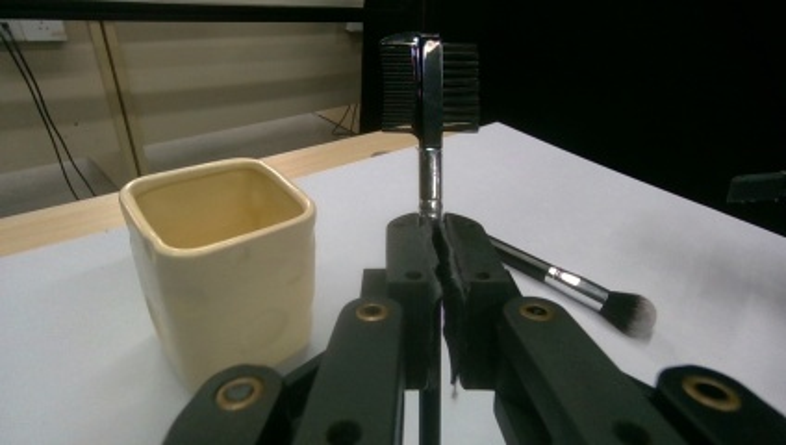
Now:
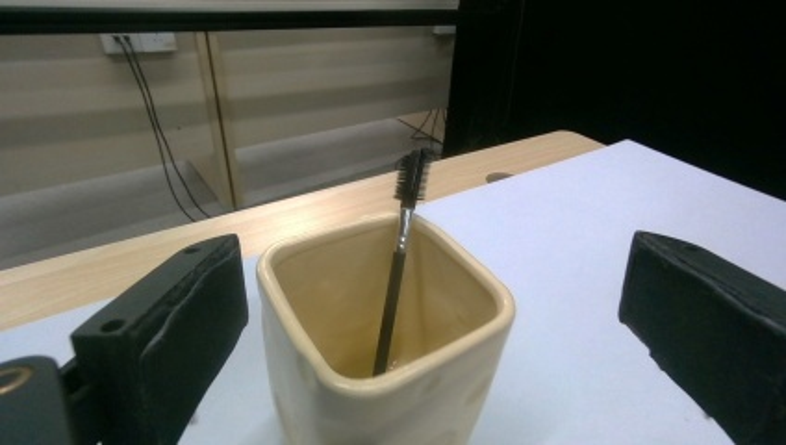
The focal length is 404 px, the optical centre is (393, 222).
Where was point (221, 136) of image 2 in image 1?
[126, 132]
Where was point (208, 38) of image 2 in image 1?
[104, 28]
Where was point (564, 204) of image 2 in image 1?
hidden
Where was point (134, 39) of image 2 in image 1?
[14, 27]
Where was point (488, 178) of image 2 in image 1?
[373, 154]
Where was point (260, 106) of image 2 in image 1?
[168, 101]
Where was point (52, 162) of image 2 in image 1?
out of view
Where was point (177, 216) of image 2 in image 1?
hidden
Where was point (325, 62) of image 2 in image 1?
[235, 56]
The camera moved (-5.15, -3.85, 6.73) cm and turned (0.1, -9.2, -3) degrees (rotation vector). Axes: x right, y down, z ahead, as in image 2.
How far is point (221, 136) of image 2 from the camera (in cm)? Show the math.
Same point in image 1: (126, 132)
Lens distortion: small
Without the rotation = (126, 132) rotated by (-0.1, 9.2, 3) degrees = (215, 129)
Disparity in y = 129 - 136 = -7 px, too small to triangulate
Estimated depth ~ 134.7 cm
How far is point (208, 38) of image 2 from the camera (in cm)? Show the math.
Same point in image 1: (104, 28)
Lens distortion: small
Without the rotation = (104, 28) rotated by (-0.1, 9.2, 3) degrees = (202, 34)
Disparity in x = 202 - 208 = -6 px, too small to triangulate
Estimated depth ~ 117.8 cm
